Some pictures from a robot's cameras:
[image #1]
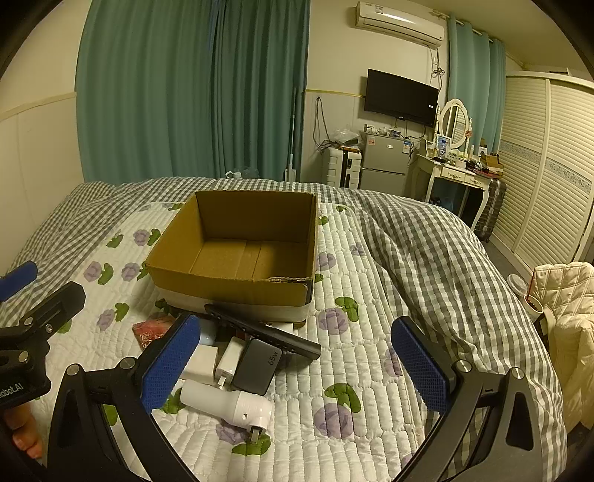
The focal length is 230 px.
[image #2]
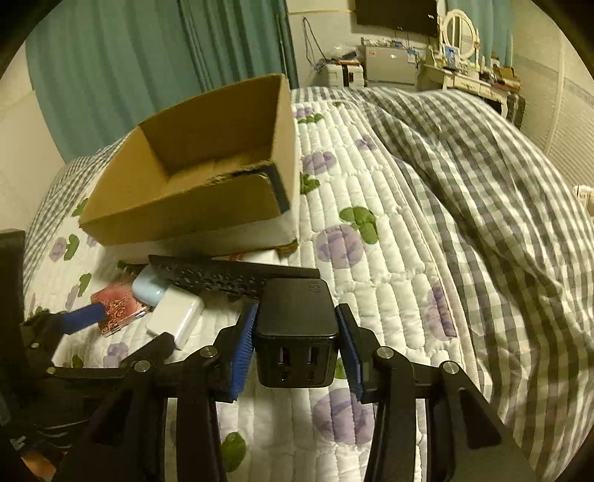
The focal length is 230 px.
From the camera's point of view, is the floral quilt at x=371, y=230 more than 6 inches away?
Yes.
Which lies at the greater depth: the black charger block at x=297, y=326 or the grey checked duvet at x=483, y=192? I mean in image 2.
grey checked duvet
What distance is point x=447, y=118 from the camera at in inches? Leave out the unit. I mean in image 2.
8.2
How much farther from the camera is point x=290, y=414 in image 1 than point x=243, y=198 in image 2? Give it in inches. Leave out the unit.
2.9
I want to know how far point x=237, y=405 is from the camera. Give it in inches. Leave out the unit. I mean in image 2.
5.7
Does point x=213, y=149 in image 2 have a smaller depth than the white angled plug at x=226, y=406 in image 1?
No.
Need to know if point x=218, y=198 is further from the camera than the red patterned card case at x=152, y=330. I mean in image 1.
Yes.
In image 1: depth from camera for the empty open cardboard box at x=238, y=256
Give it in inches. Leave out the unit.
16.5
